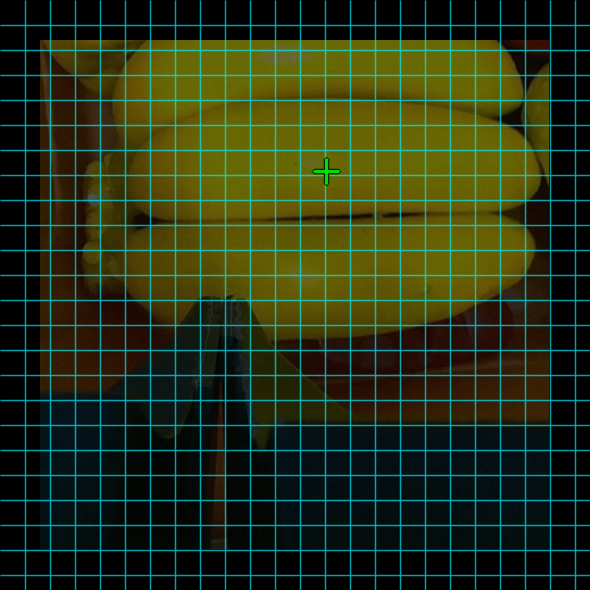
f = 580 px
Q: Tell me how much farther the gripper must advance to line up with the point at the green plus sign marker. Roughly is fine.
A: 0.04m
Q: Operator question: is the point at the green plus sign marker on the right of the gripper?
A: Yes
